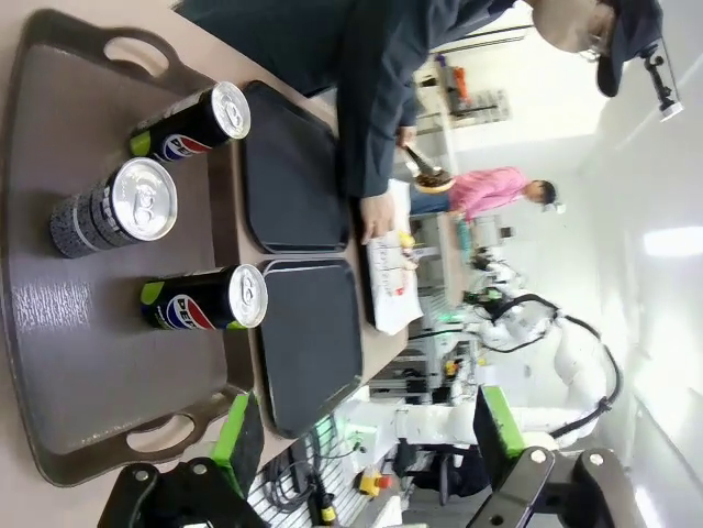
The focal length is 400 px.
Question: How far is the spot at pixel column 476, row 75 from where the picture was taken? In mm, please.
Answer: 3187

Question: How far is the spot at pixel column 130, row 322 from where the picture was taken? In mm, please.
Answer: 327

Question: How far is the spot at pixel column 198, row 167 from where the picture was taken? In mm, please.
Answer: 429

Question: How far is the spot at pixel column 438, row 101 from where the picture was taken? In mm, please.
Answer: 3135

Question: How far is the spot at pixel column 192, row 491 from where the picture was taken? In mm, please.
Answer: 90

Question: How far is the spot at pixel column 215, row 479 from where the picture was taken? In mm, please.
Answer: 94

